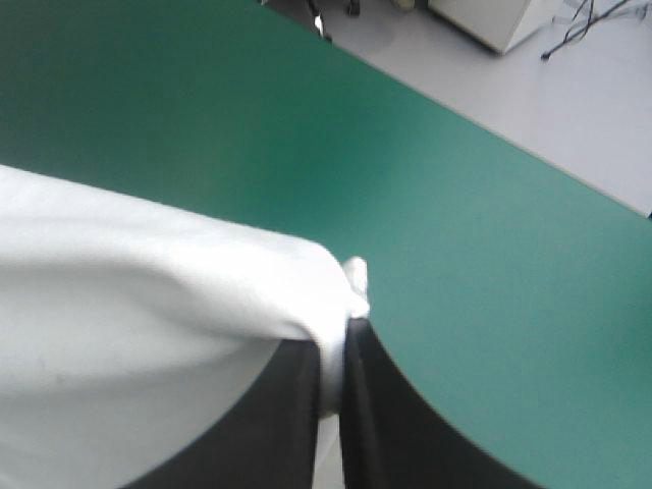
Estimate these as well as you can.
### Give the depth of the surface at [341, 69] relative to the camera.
710 mm

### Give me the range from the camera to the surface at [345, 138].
641 mm

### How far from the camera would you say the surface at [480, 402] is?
479 mm

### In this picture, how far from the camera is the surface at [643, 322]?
545 mm

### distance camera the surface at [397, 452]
68 mm

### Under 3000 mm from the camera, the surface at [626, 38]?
Yep

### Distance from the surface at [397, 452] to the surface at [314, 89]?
650 mm

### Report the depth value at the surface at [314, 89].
683 mm

